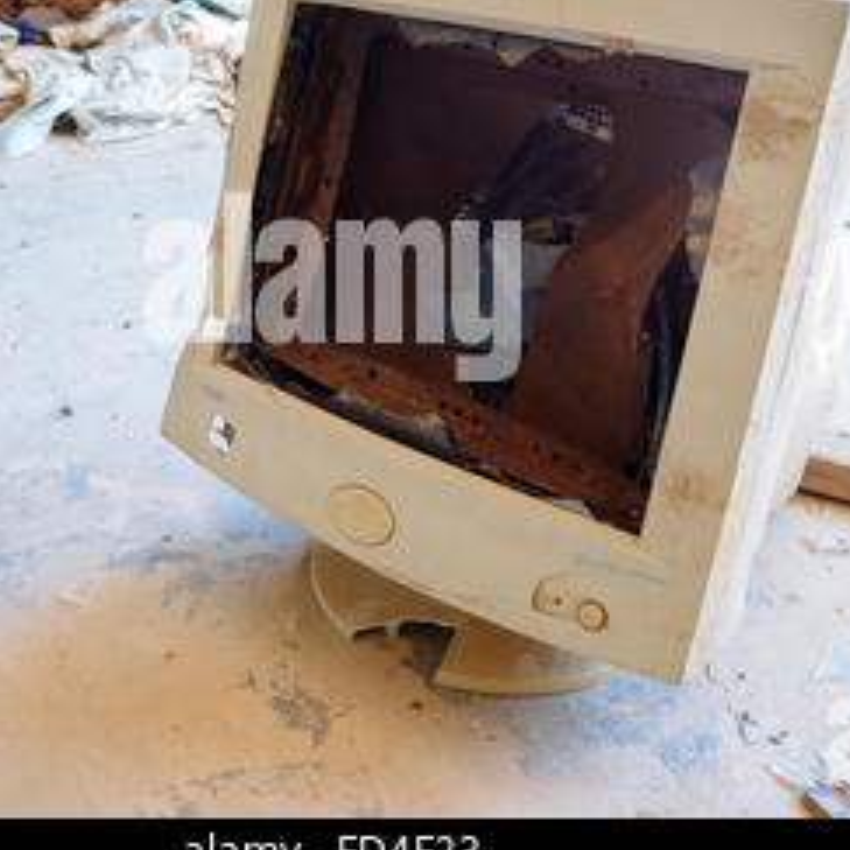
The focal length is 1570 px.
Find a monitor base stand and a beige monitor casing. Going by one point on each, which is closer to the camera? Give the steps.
Monitor base stand: at (466, 641), depth ≈ 89.5 cm
Beige monitor casing: at (725, 341), depth ≈ 74.5 cm
Compare the depths: 74.5 < 89.5
Answer: beige monitor casing
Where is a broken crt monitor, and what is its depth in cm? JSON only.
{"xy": [529, 278], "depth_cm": 83.5}
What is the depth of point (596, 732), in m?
0.86
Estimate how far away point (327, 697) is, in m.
0.88
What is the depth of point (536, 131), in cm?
82.4
